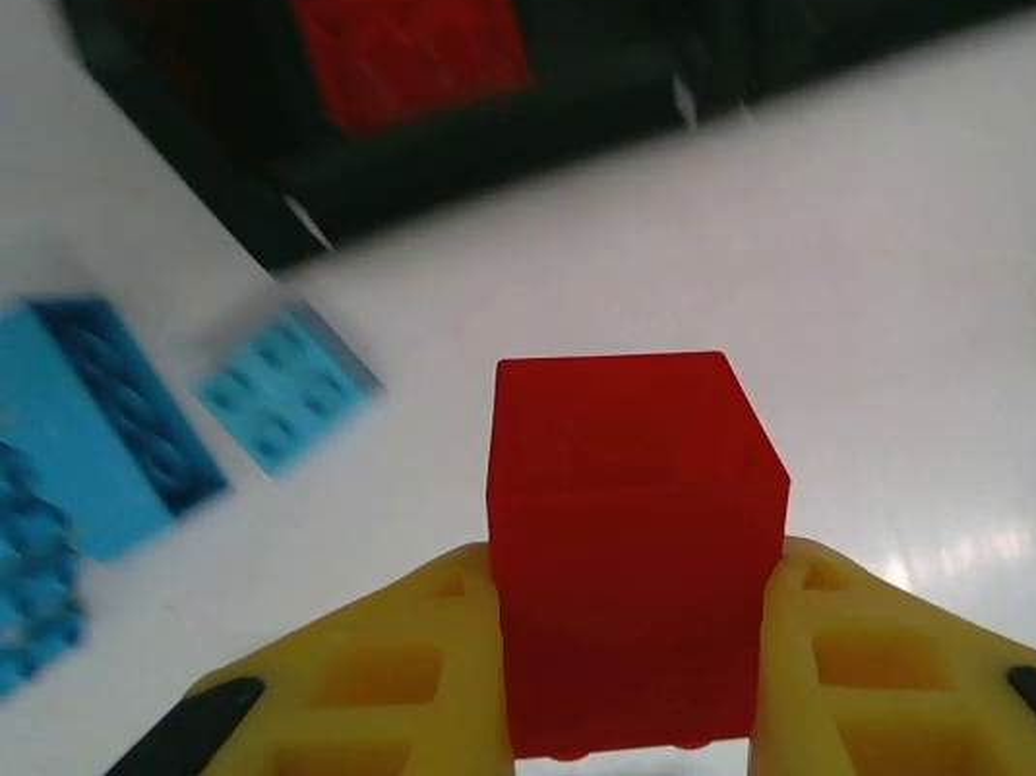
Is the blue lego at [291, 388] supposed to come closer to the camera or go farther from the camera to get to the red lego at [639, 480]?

closer

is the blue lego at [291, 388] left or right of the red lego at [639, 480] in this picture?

left

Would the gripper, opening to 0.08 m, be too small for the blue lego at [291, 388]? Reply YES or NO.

NO

